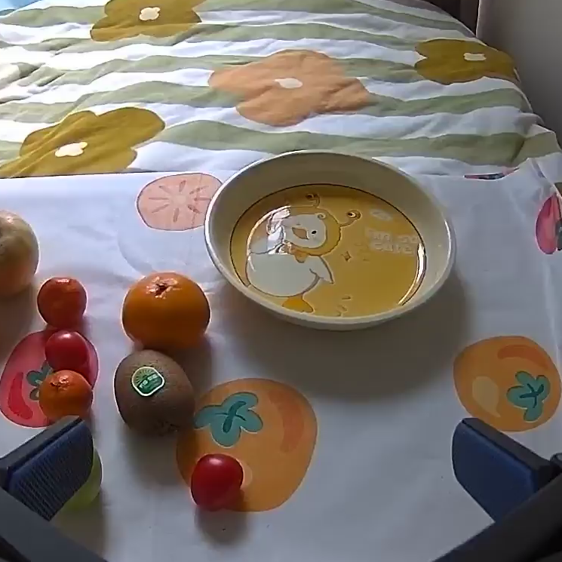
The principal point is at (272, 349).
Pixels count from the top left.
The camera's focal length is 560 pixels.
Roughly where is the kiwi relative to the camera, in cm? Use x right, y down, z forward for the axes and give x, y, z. -7.0, 6.1, 33.8
